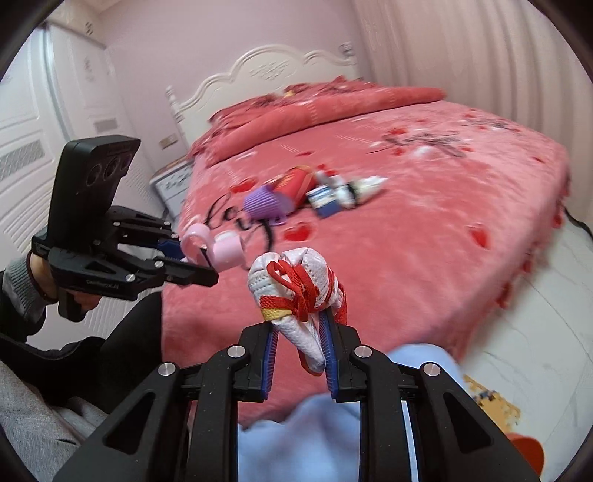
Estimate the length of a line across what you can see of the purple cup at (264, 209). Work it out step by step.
True span ≈ 6.1 cm
Edges: (251, 218), (279, 200)
Apparent span = √((279 - 251)² + (218 - 200)²) = 33 px
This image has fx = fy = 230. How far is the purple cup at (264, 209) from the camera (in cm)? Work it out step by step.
Depth = focal length · true span / apparent span = 230 · 6.1 / 33 = 42.5 cm
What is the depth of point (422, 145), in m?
0.542
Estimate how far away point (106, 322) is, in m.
0.659
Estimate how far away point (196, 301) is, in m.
0.304
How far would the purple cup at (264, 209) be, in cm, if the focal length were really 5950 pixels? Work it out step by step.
Depth = focal length · true span / apparent span = 5950 · 6.1 / 33 = 1099.8 cm
